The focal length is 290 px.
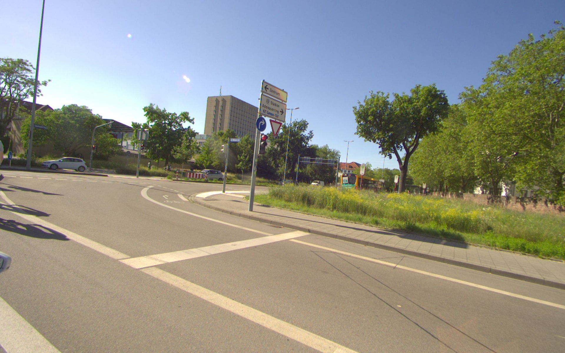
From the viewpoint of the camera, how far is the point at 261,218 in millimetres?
10828

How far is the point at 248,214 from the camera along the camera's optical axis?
448 inches

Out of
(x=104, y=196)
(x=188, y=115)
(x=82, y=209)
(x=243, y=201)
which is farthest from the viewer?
(x=188, y=115)

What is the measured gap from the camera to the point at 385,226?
11336 mm

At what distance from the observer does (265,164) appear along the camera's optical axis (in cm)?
7999

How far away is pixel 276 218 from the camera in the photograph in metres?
11.0

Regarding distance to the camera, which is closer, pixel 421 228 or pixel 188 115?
pixel 421 228

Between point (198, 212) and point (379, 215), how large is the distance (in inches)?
309

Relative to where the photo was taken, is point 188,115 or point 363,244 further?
point 188,115

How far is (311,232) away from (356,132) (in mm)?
19109

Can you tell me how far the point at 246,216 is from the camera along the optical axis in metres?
11.1

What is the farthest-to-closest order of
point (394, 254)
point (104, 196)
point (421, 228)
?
point (104, 196) > point (421, 228) > point (394, 254)

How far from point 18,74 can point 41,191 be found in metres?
59.1

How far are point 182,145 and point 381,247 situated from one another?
41794 mm

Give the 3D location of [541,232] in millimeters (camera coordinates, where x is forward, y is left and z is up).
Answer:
(10590, -9381, -1686)

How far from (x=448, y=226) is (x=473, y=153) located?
1152 inches

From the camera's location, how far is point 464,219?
461 inches

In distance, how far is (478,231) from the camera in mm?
11145

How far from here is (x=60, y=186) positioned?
13404mm

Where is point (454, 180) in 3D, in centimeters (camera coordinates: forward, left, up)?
(5958, -3501, 81)

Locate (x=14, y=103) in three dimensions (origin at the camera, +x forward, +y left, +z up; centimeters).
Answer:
(5290, 4904, 1427)

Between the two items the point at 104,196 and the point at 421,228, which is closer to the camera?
the point at 421,228

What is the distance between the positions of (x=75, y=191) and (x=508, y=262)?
622 inches
